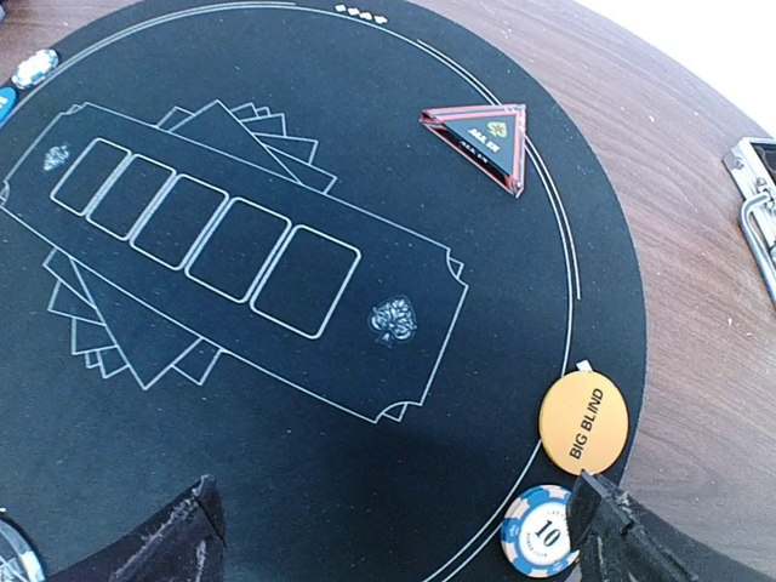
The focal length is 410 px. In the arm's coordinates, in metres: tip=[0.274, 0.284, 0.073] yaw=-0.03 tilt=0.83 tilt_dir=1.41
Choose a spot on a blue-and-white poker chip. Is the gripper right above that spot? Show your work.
Blue-and-white poker chip: pixel (535, 530)
Going straight down, the gripper lands at: (380, 489)
Error right in the image ≈ 0.063 m
Error up in the image ≈ -0.022 m
Image right, in the arm's axes = (cos(yaw), sin(yaw)) = (cos(-0.03), sin(-0.03)) = (1.000, -0.030)
Image up, in the arm's axes = (-sin(yaw), cos(yaw)) = (0.030, 1.000)
Move = error right · image right + error up · image up = 0.063 · (1.000, -0.030) + (-0.022) · (0.030, 1.000) = (0.062, -0.024) m
Goal = tip + move = (0.274, 0.284) + (0.062, -0.024) = (0.336, 0.260) m
Distance to move = √(0.062² + (-0.024)²) = 0.066 m
Lined up (within 0.02 m)? 0.066 ≥ 0.02, so no
